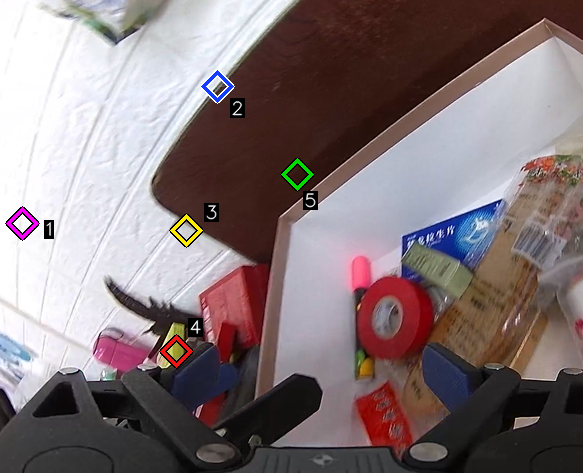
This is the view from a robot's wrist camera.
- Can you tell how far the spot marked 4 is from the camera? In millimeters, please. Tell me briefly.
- In camera coordinates, the spot marked 4 has a depth of 534 millimeters.
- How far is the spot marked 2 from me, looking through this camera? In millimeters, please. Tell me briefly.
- The depth of the spot marked 2 is 302 millimeters.
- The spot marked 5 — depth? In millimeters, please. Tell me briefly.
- The camera sees the spot marked 5 at a depth of 359 millimeters.
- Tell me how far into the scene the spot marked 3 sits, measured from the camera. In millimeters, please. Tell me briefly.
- The range from the camera to the spot marked 3 is 467 millimeters.
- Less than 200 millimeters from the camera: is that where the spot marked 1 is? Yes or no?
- No
